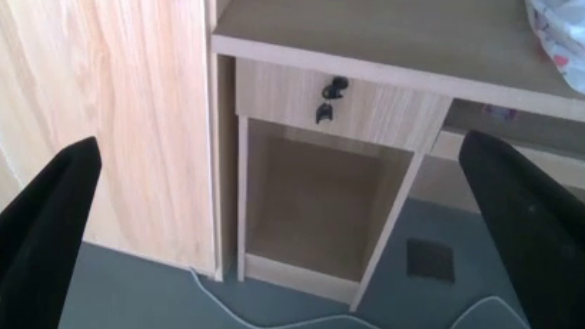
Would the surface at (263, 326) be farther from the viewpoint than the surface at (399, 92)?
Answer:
Yes.
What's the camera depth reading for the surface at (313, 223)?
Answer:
Approx. 1111 mm.
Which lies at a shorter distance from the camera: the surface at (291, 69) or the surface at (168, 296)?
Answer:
The surface at (291, 69).
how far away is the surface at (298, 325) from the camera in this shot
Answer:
Approx. 1067 mm.
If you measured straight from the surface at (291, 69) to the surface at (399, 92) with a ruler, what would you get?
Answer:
Approx. 146 mm.
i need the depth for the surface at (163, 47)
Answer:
Approx. 638 mm.
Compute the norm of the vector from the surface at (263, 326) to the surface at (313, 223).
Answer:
Approx. 259 mm.
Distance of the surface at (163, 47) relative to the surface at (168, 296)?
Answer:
Approx. 646 mm.
